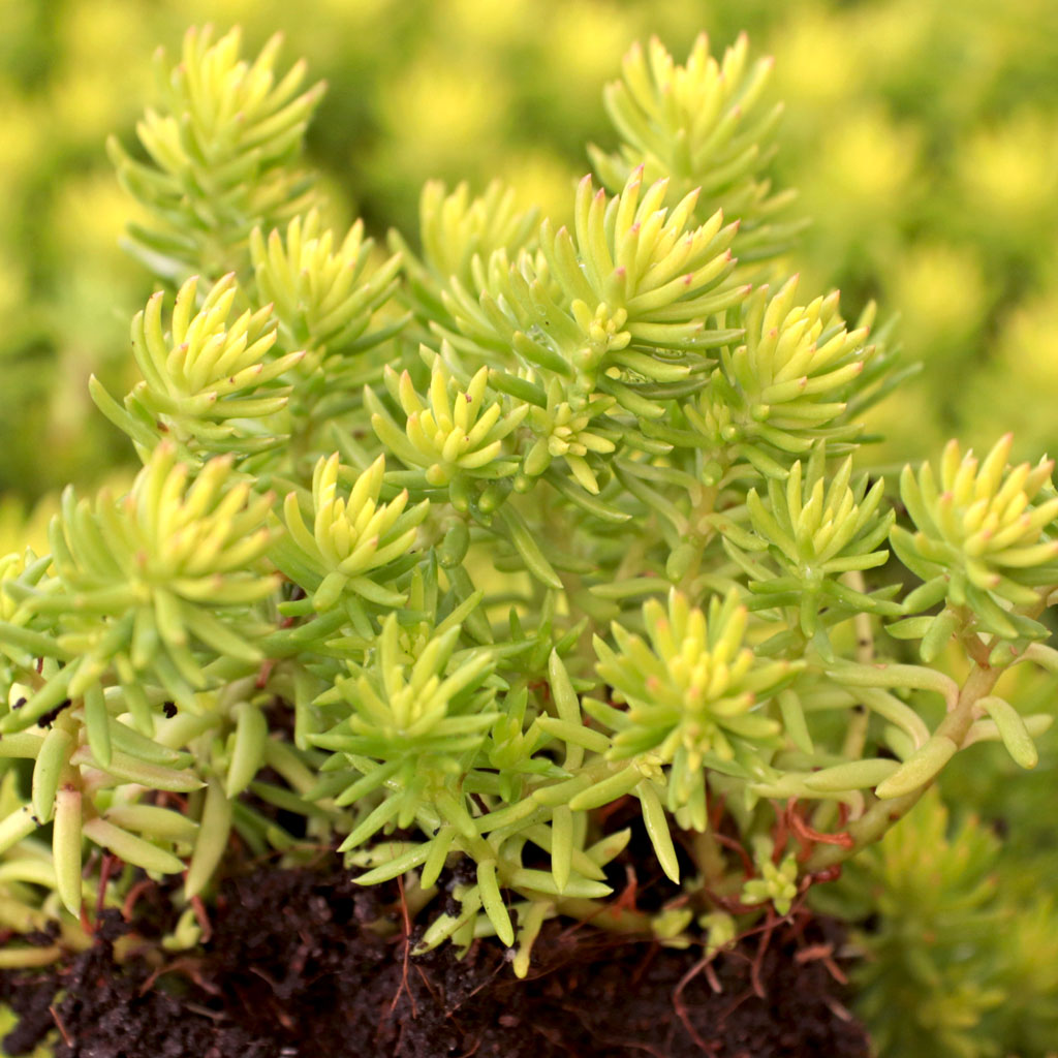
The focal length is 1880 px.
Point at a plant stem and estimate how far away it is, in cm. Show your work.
Pixel: (908, 801)
Opposite edges: (812, 871), (1001, 670)
Span in the image = √((1001 − 812)² + (871 − 670)²) = 276 px
Real span ≈ 3.2 cm
Depth = focal length × real span / span in the image = 1880 × 3.2 / 276 = 21.8 cm
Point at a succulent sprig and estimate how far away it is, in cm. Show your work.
Pixel: (216, 156)
Opposite edges: (176, 280), (277, 35)
Span in the image = √((277 − 176)² + (280 − 35)²) = 265 px
Real span ≈ 3.5 cm
Depth = focal length × real span / span in the image = 1880 × 3.5 / 265 = 24.8 cm
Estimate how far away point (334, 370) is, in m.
0.23
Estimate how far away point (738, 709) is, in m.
0.19
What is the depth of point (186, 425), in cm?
20.7
